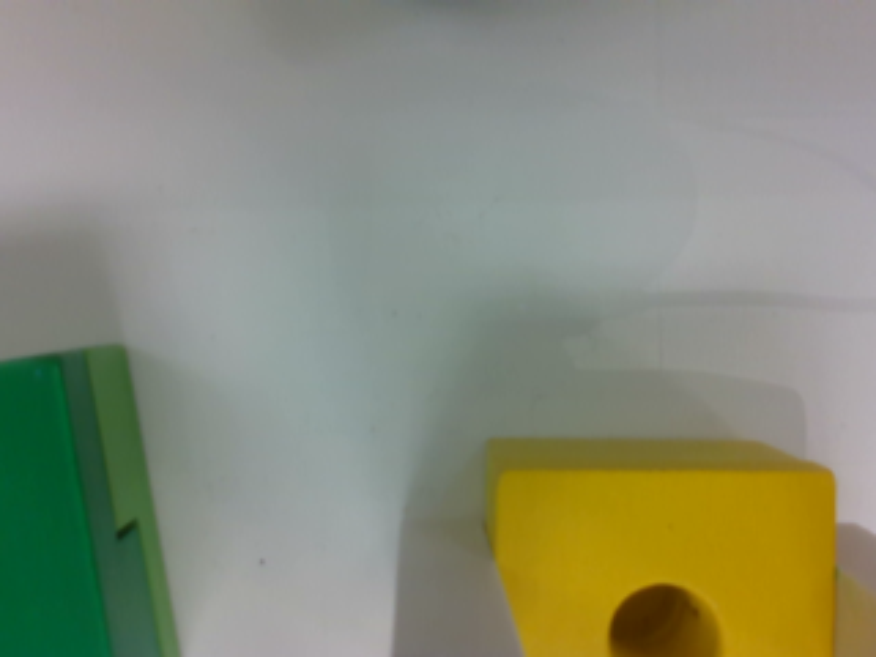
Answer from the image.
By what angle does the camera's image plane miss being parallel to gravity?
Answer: 87 degrees.
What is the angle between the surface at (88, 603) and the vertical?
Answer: 84 degrees.
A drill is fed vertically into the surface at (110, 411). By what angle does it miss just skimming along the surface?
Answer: 0 degrees.
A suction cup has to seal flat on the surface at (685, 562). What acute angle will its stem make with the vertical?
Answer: 3 degrees.
